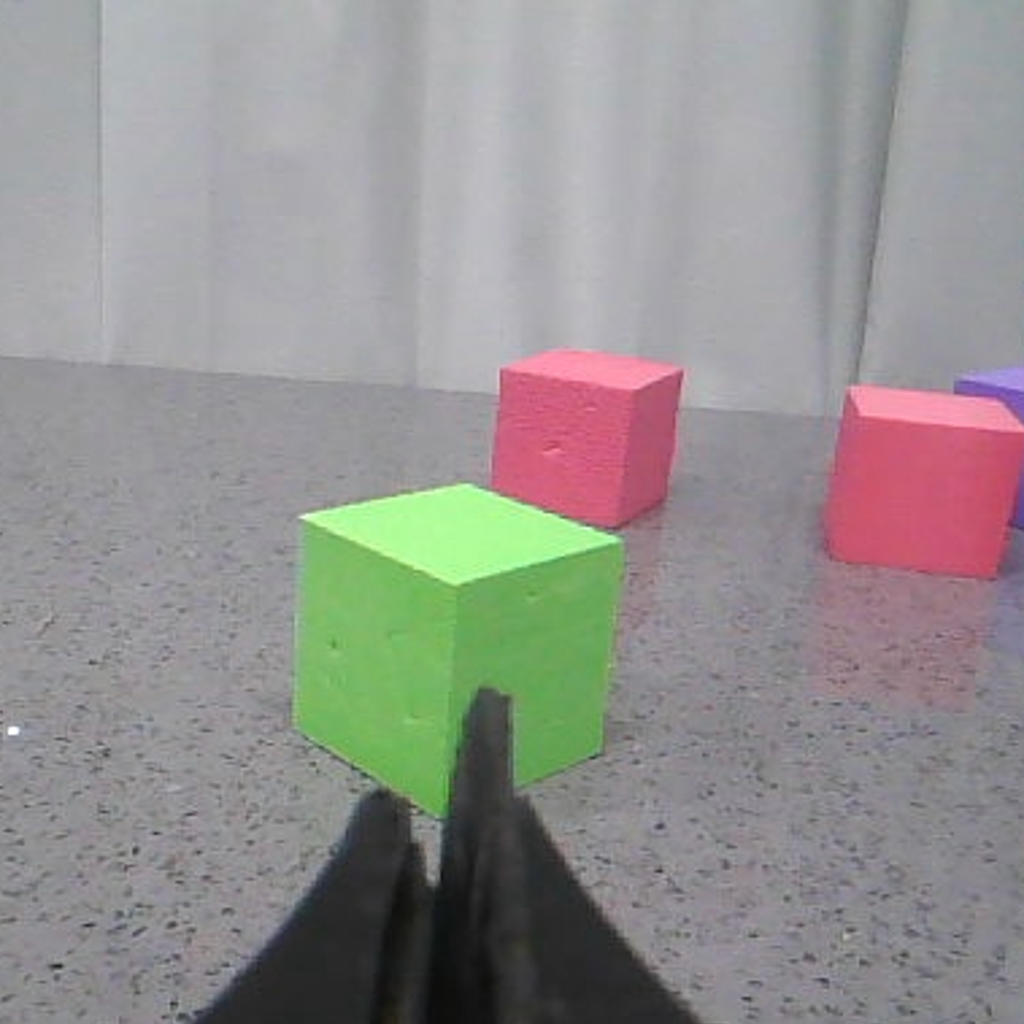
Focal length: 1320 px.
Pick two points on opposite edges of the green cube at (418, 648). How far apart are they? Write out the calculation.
Real size ≈ 8.3 cm
Edge pixels: (296, 640), (611, 661)
Size in pixels = √((611 − 296)² + (661 − 640)²) = 316 px
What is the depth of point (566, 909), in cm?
9.7
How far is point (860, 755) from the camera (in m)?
0.369
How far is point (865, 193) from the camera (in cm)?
74.7
